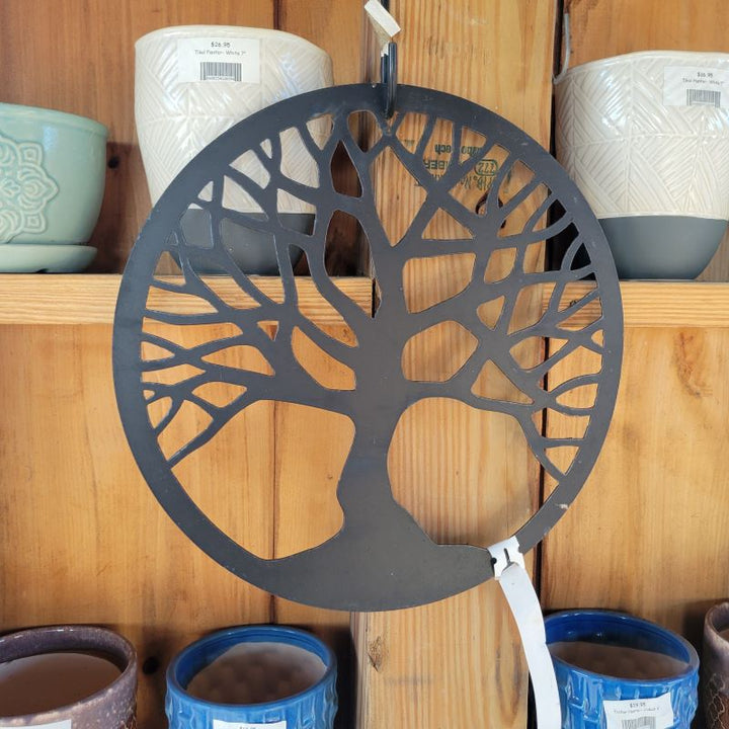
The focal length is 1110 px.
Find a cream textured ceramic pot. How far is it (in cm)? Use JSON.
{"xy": [218, 96], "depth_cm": 86.4}
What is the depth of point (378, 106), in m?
0.857
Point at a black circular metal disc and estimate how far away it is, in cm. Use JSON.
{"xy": [381, 339], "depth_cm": 85.7}
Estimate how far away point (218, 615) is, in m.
1.107
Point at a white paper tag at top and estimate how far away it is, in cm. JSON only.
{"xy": [219, 60], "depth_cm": 86.0}
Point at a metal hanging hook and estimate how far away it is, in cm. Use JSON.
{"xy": [389, 78], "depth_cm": 84.5}
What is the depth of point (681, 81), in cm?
89.5
